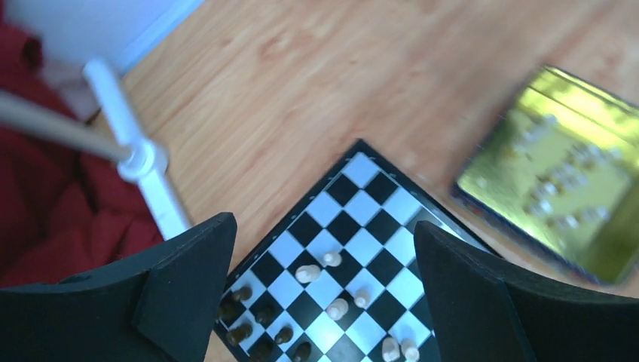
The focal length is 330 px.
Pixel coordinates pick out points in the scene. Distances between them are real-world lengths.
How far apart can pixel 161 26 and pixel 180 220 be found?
0.317m

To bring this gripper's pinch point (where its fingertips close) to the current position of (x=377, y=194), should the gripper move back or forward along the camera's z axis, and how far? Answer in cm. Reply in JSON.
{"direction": "forward", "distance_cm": 22.8}

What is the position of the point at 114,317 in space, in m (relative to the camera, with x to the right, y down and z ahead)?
(-0.043, 0.027, 0.065)

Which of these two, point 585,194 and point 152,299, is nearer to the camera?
point 152,299

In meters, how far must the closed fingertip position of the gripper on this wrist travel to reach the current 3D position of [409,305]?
0.242

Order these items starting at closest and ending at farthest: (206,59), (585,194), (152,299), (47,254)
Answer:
(152,299)
(585,194)
(47,254)
(206,59)

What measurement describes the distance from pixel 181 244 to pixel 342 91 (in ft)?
1.202

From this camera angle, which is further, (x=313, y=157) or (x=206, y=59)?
(x=206, y=59)

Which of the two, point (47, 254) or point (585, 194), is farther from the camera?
point (47, 254)

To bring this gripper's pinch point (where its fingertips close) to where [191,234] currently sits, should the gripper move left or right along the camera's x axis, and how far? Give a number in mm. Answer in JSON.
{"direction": "left", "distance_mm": 46}

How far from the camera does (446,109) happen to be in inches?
15.92

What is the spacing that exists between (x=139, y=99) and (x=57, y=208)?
186mm

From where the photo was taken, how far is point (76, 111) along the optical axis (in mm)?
457

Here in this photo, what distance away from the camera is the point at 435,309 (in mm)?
117

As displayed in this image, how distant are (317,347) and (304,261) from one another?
0.303ft

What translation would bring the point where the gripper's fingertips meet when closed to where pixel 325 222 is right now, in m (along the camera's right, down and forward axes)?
(0.002, 0.026, 0.231)

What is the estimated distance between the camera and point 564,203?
1.060ft

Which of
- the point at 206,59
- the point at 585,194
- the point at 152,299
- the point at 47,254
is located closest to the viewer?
the point at 152,299

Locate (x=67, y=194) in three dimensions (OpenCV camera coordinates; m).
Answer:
(-0.332, 0.013, 0.414)

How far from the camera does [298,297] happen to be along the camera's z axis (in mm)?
365

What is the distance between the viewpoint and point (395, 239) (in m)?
0.363

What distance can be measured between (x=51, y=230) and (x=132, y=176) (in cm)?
10.9

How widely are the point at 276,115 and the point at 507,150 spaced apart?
0.283 m

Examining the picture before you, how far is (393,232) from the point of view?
364 mm

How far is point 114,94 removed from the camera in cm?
46.6

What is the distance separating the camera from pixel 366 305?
35.0 centimetres

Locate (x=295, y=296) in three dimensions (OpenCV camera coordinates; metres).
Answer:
(-0.034, 0.126, 0.366)
